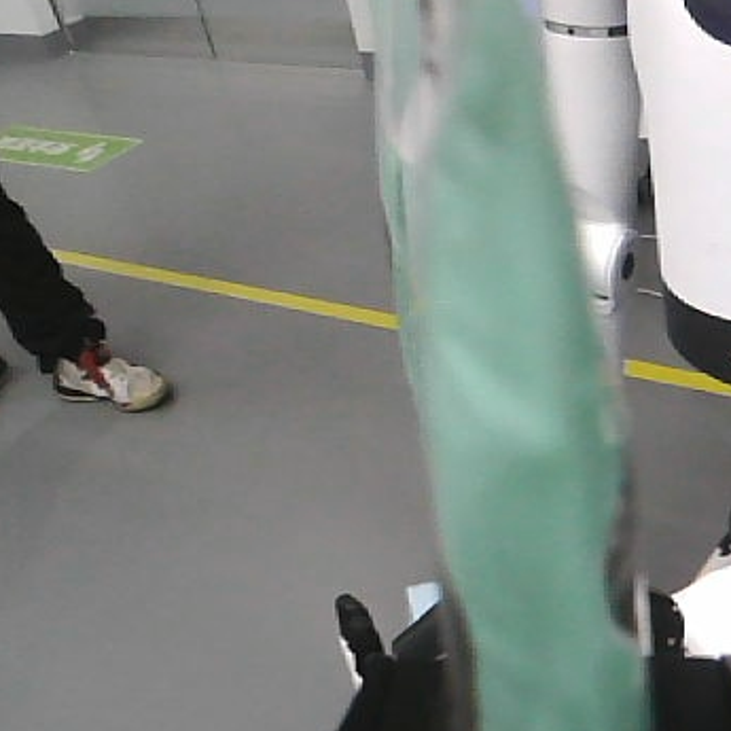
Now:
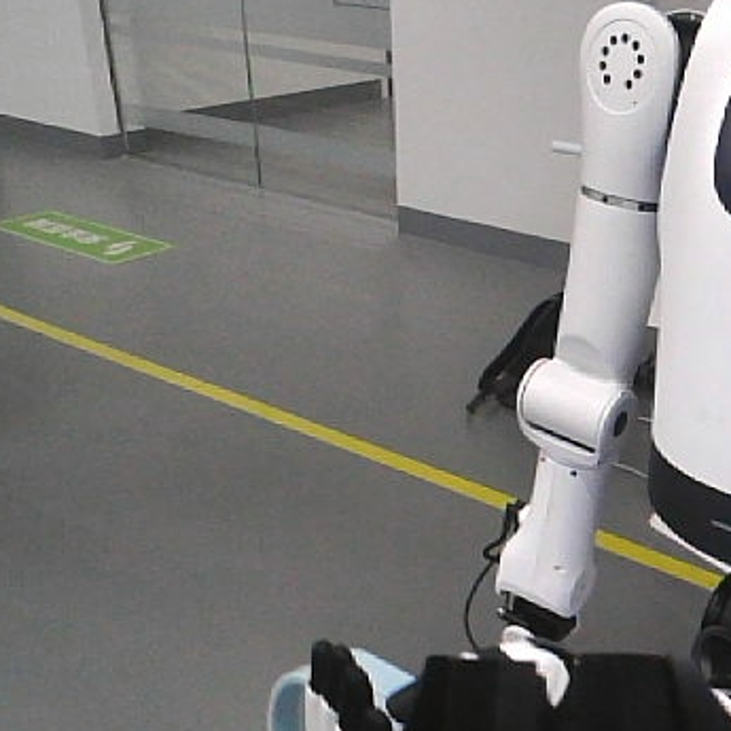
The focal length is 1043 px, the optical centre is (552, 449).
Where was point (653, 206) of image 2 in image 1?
[622, 29]
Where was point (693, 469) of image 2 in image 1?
[708, 304]
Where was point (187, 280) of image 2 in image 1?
[165, 174]
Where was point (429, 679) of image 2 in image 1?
on the gripper
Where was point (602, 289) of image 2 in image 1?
[585, 129]
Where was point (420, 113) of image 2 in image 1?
out of view
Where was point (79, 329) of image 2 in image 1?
[71, 246]
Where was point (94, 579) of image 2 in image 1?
[148, 493]
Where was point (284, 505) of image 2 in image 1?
[313, 388]
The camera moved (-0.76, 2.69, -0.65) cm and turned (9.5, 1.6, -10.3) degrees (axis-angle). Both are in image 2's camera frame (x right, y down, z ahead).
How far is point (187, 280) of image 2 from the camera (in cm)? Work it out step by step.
In image 1: (165, 174)
Lens distortion: small
Without the rotation = (165, 174) rotated by (-9.5, -1.6, 10.3) degrees = (185, 285)
Disparity in y = 285 - 280 = 5 px, too small to triangulate
Depth by eye ≈ 369.1 cm
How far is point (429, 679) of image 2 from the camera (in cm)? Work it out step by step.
In image 1: it moves with the camera, so can't triangulate
Depth by eye ≈ 11.5 cm
